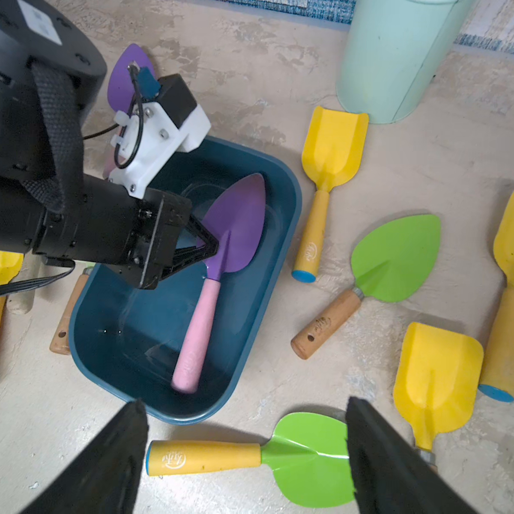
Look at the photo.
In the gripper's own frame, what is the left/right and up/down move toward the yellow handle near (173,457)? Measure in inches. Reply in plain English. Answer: The alignment correction needed for the yellow handle near (173,457) in the gripper's own frame is 2.5 inches to the left and 7.0 inches down.
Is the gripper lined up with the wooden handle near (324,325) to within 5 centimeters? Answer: No
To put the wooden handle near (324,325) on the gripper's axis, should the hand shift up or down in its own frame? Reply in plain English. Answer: In the tool frame, the vertical direction toward the wooden handle near (324,325) is down.
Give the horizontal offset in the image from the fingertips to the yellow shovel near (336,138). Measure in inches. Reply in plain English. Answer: The off-center distance of the yellow shovel near (336,138) from the gripper centerline is 4.4 inches to the right.
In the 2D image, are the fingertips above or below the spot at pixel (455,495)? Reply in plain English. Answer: In the 2D image, the fingertips are above the spot at pixel (455,495).
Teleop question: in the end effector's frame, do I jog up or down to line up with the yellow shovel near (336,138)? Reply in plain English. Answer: For pointing at the yellow shovel near (336,138), the required vertical shift in the tool frame is up.
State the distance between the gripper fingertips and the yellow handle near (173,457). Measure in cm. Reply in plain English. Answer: Straight-line range from the fingertips to the yellow handle near (173,457): 21.0 centimeters.
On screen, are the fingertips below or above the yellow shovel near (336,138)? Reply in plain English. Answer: The fingertips appear below the yellow shovel near (336,138) in the image.
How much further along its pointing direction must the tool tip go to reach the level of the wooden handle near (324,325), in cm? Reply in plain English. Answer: Along where the gripper points, the separation between its tips and the wooden handle near (324,325) is 16.0 centimeters.
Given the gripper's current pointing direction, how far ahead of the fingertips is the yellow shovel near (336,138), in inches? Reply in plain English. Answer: The along-axis distance from the fingertips to the yellow shovel near (336,138) works out to 12.6 inches.
